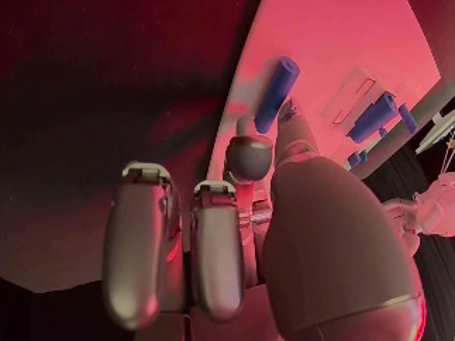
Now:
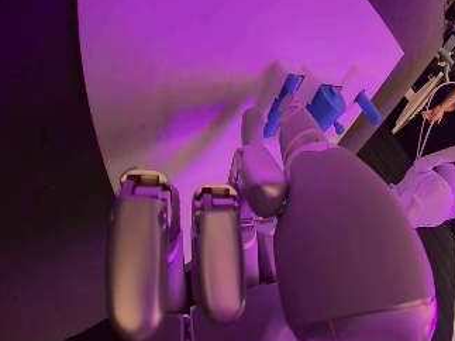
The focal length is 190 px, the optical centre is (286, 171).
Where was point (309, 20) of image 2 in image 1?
[385, 39]
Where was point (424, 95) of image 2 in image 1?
[451, 121]
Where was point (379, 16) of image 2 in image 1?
[428, 44]
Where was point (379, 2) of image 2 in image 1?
[430, 33]
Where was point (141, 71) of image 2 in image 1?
[284, 40]
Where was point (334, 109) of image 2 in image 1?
[391, 110]
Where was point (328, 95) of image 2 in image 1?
[388, 100]
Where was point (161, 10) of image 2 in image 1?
[312, 4]
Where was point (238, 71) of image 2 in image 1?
[336, 64]
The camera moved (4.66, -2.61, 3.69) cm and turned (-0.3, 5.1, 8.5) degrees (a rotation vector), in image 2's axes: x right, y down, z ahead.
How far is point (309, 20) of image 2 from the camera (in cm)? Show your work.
Match in image 1: (385, 39)
Lens distortion: too large to triangulate
Depth ≈ 11.4 cm
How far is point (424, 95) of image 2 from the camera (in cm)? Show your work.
Match in image 1: (451, 121)
Lens distortion: too large to triangulate
Depth ≈ 122.2 cm
